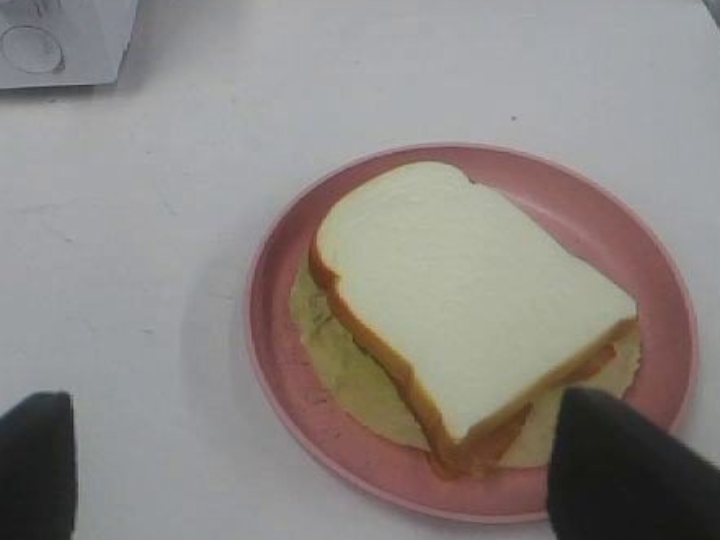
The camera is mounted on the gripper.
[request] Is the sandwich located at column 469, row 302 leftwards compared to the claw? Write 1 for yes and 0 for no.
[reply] 0
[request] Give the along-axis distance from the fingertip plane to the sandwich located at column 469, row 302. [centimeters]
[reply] Around 22.5 centimeters to go.
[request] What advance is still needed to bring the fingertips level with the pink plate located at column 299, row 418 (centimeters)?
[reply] 22.1 centimeters along the approach axis.
